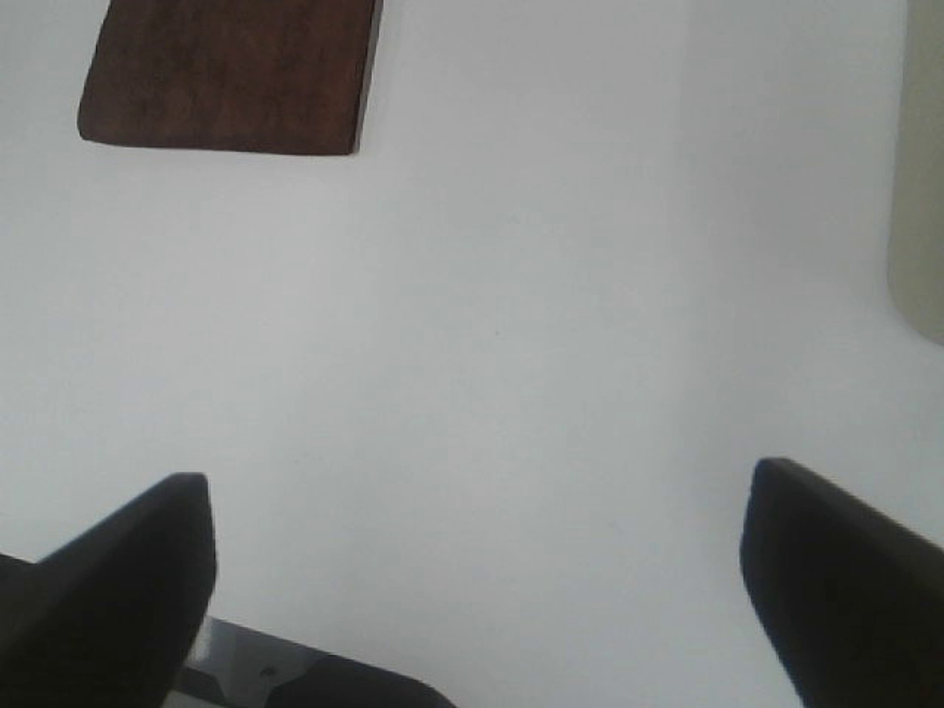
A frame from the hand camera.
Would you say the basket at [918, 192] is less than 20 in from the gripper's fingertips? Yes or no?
Yes
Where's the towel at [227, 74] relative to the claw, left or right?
Left
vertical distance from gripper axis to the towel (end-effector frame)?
Up: 2.3 in
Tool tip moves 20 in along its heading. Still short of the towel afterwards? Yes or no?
No
